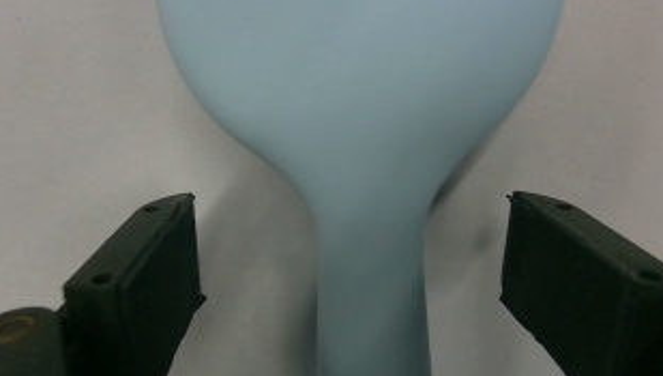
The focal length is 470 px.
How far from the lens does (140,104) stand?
0.379 feet

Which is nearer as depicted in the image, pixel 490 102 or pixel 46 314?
pixel 46 314

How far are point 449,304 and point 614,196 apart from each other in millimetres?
51

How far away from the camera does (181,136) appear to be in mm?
117

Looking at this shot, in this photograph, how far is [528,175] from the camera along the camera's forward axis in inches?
4.77

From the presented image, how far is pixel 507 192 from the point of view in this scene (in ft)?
0.40

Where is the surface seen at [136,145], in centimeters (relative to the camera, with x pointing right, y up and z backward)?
(-4.9, 1.1, -11.6)

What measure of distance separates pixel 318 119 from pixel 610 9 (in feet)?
0.29

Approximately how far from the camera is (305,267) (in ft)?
0.39

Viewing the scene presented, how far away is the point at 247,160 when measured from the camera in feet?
0.39

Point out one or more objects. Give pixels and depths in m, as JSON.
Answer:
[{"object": "handle", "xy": [372, 295], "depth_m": 0.083}]

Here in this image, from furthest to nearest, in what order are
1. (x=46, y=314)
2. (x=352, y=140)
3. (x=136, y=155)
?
(x=136, y=155), (x=352, y=140), (x=46, y=314)

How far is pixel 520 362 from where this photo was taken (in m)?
0.12

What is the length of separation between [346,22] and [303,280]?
7.1 centimetres

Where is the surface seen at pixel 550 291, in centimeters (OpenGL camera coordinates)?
(3.8, -1.8, -8.2)

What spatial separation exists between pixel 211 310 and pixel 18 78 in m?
0.08

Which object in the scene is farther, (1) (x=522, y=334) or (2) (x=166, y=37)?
(1) (x=522, y=334)

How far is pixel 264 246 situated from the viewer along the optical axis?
11.9 cm
